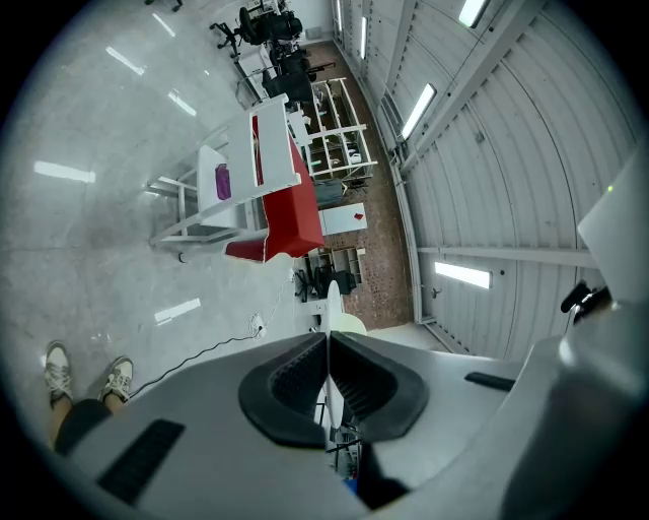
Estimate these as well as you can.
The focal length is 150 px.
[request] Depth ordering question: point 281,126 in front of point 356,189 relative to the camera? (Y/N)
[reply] Y
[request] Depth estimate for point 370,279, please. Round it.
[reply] 12 ft
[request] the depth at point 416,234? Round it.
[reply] 11 ft
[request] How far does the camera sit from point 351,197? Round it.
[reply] 11 ft
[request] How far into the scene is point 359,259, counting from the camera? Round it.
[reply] 12 ft
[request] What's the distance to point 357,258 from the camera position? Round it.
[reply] 12 ft
